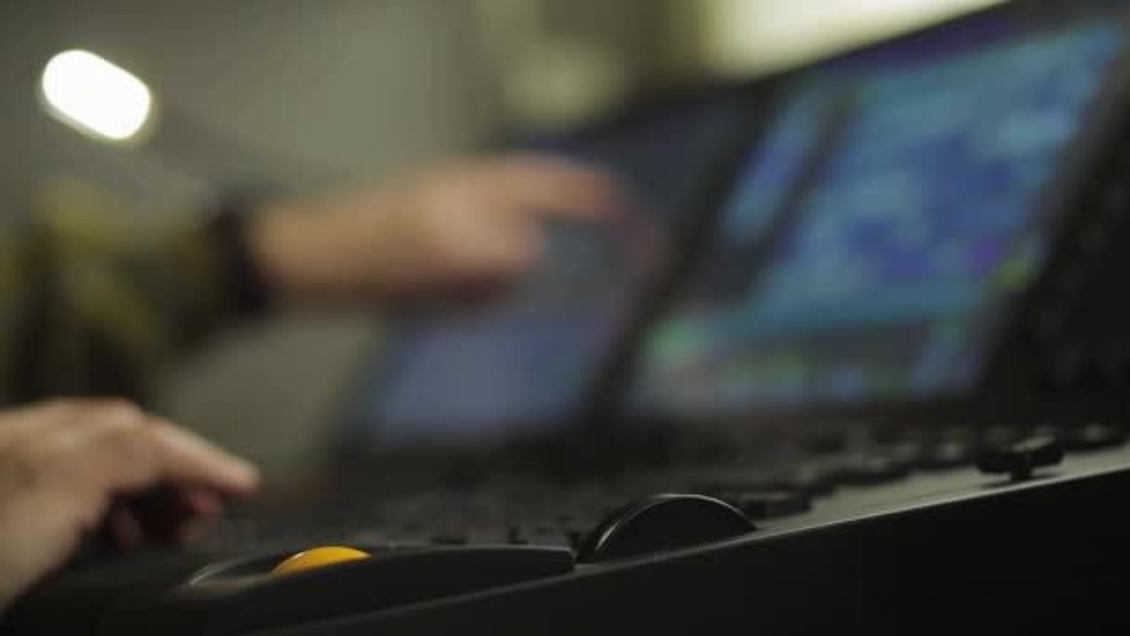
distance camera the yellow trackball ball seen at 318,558 72.7 cm
